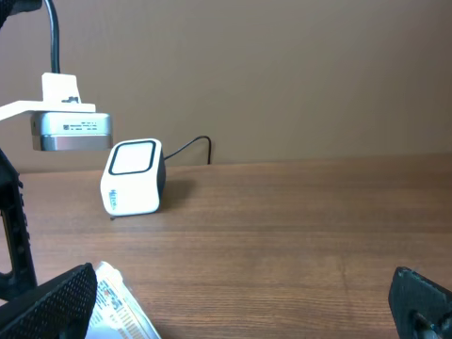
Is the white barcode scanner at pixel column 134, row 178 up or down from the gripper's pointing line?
down

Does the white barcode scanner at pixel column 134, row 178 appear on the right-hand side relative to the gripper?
No.

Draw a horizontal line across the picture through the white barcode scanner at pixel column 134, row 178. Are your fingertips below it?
Yes.

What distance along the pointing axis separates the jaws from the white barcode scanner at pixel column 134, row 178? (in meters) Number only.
0.351

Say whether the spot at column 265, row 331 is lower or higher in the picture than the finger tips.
Lower.

